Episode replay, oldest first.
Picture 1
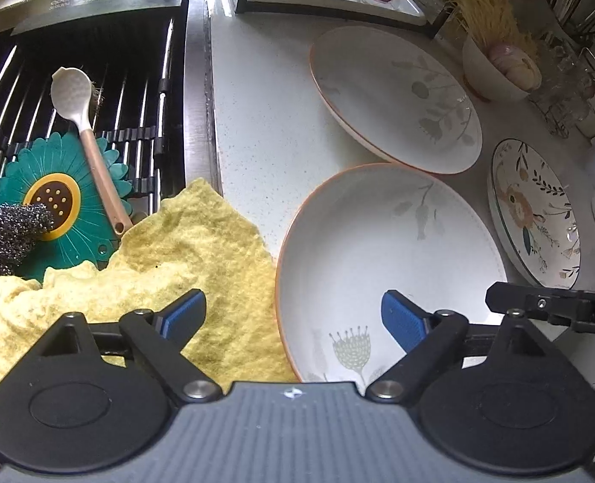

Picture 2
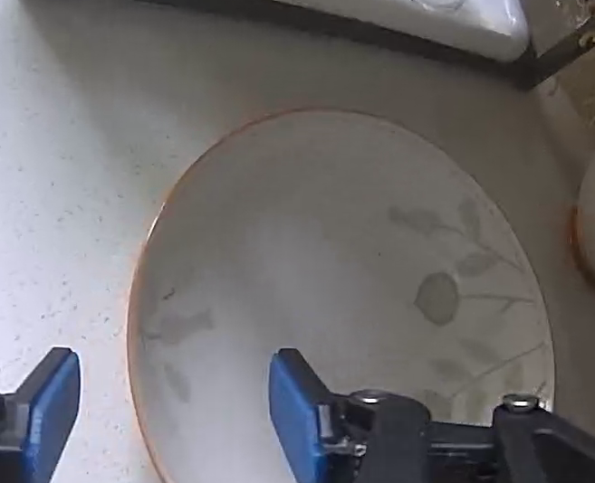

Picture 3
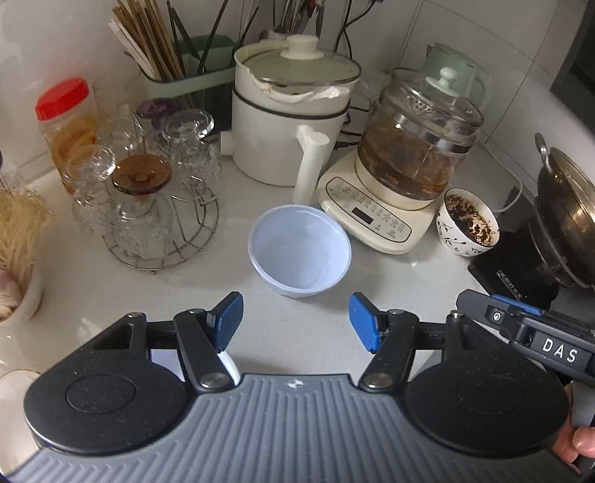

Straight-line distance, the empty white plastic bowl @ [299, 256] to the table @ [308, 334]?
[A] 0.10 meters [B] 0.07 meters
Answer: [A] 0.10 meters
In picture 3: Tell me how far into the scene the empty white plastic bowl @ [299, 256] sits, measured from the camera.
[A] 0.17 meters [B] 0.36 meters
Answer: [B] 0.36 meters
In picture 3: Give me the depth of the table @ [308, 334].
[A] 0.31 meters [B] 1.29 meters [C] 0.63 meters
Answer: [A] 0.31 meters
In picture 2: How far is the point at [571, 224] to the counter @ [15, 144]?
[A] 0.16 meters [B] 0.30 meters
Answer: [B] 0.30 meters
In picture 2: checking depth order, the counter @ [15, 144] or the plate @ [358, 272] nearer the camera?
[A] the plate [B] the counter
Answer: [B] the counter
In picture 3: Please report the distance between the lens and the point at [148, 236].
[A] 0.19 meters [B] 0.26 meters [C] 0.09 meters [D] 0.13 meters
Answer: [B] 0.26 meters
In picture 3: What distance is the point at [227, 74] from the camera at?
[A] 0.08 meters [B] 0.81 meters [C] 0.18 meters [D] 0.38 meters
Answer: [D] 0.38 meters
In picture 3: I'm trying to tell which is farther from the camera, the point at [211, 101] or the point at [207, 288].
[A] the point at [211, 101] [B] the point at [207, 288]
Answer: [A] the point at [211, 101]
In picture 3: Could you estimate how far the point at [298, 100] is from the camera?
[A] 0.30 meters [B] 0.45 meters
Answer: [A] 0.30 meters
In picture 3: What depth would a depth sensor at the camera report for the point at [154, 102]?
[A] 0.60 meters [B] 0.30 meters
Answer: [B] 0.30 meters
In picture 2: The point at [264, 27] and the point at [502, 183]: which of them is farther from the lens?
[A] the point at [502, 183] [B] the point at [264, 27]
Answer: [A] the point at [502, 183]
